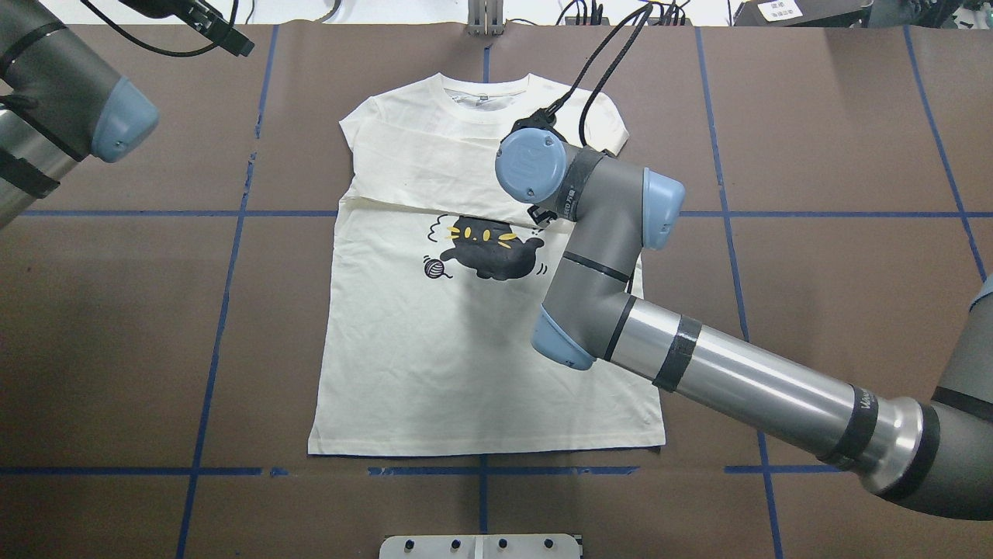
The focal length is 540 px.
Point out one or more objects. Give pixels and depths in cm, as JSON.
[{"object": "aluminium frame post", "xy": [485, 17], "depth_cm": 99.1}]
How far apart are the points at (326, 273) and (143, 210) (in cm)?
33.1
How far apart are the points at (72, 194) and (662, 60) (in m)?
1.06
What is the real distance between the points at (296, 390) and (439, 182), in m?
0.40
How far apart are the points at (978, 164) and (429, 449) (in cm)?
104.1
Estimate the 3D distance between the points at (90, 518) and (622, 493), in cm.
72.2
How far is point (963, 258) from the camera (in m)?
0.88
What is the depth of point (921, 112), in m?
0.98
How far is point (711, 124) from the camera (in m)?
0.97
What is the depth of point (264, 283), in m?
0.85
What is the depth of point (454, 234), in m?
0.88
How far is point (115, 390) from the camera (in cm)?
79.0
